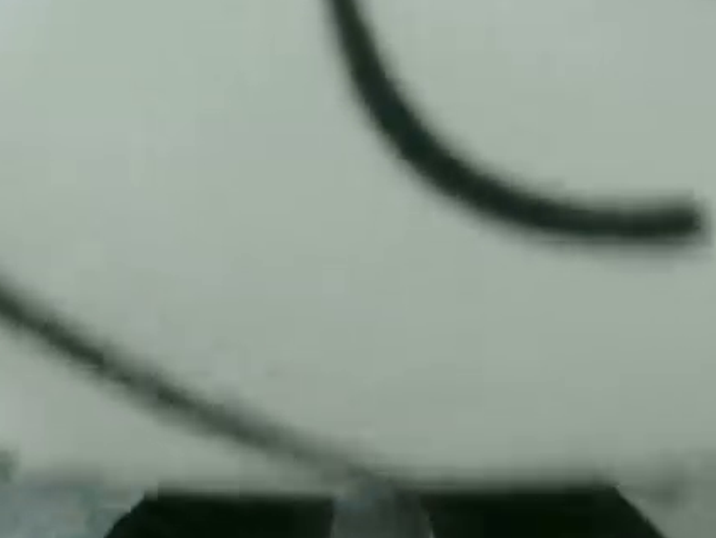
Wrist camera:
Is point (318, 397) at less than 7.5 centimeters from the camera? Yes or no?
Answer: no
At what distance from the camera does point (330, 99) appear?
Answer: 13.7 centimeters
Looking at this photo, what's the depth of point (299, 73)?
Answer: 13.5 centimeters
please estimate depth for point (357, 29)
Answer: 13.3 centimeters
